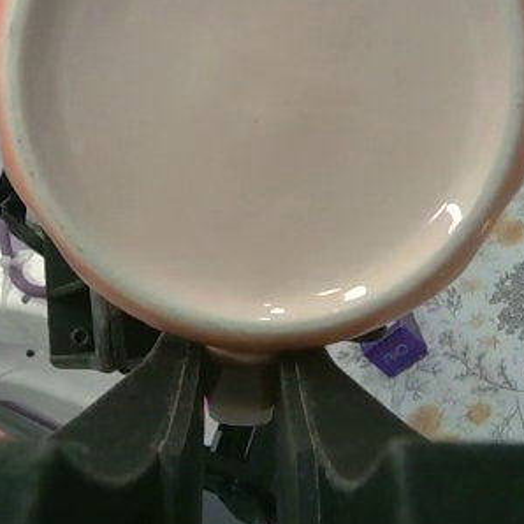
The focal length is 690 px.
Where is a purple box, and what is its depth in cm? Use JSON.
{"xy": [401, 349], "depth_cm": 63.4}
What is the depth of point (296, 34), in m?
0.09
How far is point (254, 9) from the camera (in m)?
0.09
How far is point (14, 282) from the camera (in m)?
0.43
